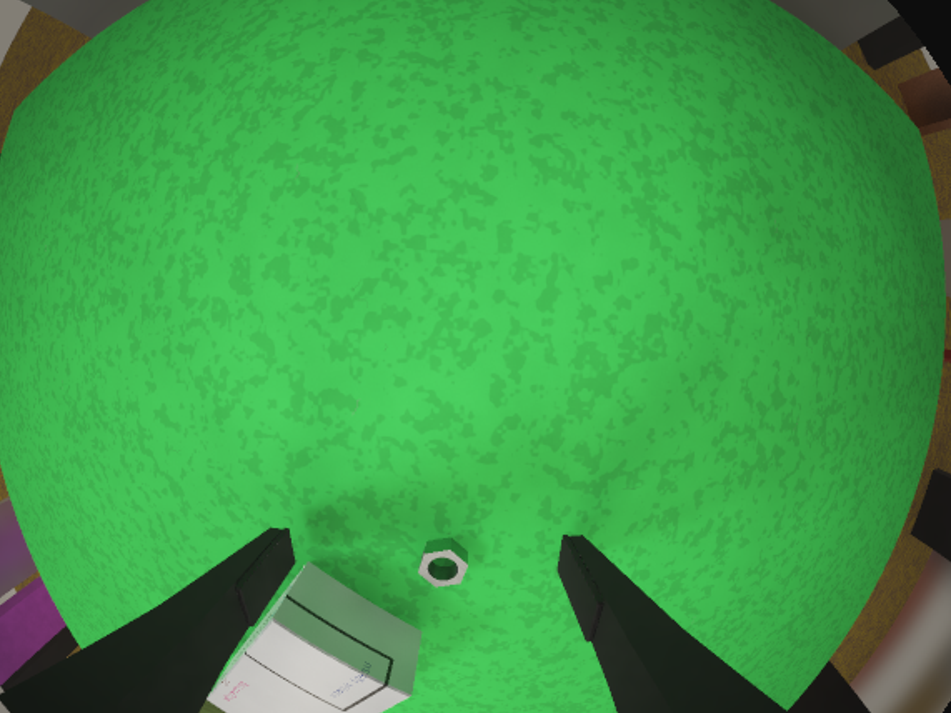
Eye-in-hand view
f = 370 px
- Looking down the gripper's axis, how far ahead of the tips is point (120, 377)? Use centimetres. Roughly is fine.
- Around 1 centimetre.
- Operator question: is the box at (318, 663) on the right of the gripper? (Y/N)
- N.
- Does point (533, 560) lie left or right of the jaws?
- Right.
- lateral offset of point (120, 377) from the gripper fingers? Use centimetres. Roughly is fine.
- Left by 14 centimetres.
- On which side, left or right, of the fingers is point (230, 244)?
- Left.
